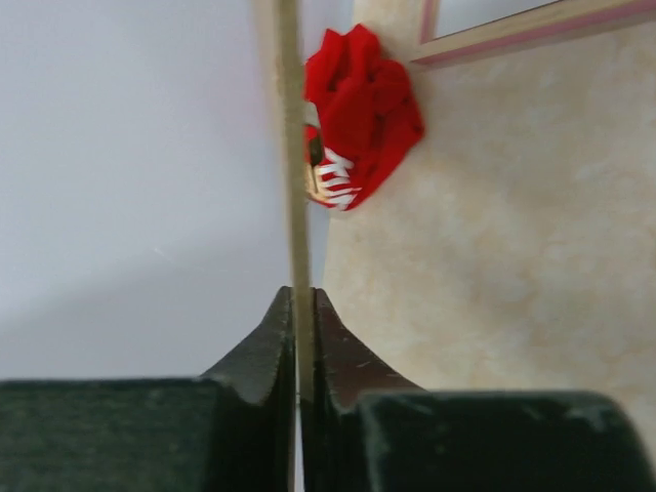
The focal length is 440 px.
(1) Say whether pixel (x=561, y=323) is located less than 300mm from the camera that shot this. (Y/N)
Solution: N
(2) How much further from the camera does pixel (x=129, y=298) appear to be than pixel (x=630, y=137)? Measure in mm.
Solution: 297mm
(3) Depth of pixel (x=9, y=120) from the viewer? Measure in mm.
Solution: 513mm
